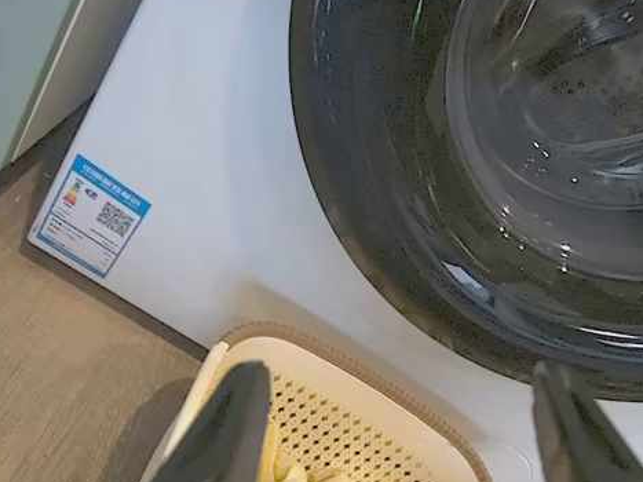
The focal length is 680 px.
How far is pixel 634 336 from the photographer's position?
49.0cm

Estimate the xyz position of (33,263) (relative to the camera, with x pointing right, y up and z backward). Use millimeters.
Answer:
(-268, -23, -668)

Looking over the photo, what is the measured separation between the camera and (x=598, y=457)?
0.078 meters

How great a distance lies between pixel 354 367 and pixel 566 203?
23.0 centimetres

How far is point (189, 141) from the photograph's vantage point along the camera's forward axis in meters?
0.532

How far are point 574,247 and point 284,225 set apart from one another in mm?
229

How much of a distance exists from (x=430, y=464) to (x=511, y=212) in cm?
26.1

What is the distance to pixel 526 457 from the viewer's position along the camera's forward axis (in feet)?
2.150

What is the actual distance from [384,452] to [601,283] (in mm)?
260

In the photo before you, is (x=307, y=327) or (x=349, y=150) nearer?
(x=349, y=150)

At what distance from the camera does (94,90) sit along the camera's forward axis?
0.563 metres

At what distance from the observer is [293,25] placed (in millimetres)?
427

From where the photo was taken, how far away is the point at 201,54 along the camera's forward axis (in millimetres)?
488

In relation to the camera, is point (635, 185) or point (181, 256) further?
point (181, 256)

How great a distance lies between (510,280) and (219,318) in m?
0.279

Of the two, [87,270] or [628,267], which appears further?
[87,270]

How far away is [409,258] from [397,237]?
1.9 cm

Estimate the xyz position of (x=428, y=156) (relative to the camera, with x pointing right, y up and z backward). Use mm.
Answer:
(75, 58, -473)

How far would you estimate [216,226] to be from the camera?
575 millimetres

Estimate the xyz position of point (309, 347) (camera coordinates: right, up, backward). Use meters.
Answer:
(-0.010, -0.093, -0.582)

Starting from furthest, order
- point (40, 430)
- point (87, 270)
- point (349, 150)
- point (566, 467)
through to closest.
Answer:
point (87, 270) → point (40, 430) → point (349, 150) → point (566, 467)

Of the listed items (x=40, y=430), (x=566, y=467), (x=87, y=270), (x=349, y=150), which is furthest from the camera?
(x=87, y=270)

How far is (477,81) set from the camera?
463mm
